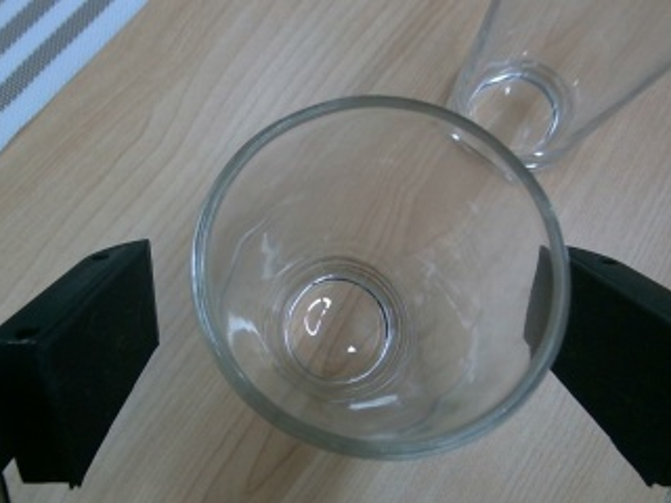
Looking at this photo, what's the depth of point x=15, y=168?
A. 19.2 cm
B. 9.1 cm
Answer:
A. 19.2 cm
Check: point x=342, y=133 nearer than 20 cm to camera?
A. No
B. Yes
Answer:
B. Yes
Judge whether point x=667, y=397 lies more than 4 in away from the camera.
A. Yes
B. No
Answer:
B. No
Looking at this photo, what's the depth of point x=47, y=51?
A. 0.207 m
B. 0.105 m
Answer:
A. 0.207 m
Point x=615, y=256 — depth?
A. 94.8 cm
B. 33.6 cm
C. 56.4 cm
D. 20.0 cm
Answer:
D. 20.0 cm
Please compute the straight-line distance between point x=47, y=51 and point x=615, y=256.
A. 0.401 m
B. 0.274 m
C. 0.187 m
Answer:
B. 0.274 m
